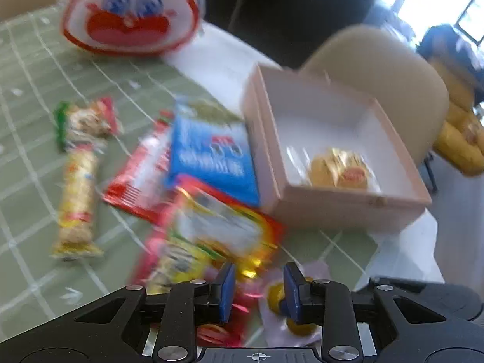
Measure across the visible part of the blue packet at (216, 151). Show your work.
Physical size ≈ 8.1 cm
Endpoints: (171, 146), (250, 155)
Size in pixels = sqrt((250 - 171)^2 + (155 - 146)^2) = 80 px
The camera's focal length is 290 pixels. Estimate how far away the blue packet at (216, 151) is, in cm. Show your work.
Distance = focal length * physical size / size in pixels = 290 * 8.1 / 80 = 29.4 cm
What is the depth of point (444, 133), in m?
1.51
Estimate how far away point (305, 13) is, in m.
1.79
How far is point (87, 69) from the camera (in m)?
0.33
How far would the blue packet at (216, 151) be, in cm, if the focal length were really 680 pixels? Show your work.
Distance = focal length * physical size / size in pixels = 680 * 8.1 / 80 = 68.8 cm
